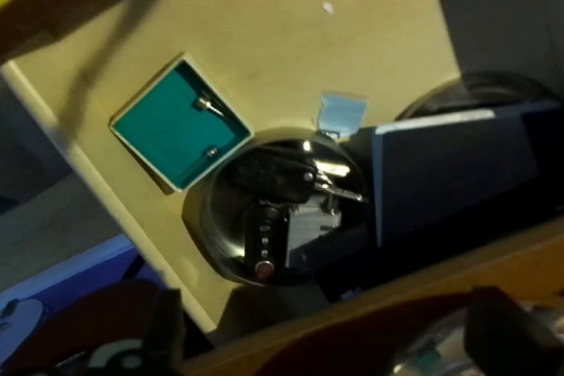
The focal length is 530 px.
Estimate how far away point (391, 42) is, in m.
0.346
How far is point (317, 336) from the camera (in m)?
0.313
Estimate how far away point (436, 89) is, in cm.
36.1
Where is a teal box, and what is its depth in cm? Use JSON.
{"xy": [168, 130], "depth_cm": 37.7}
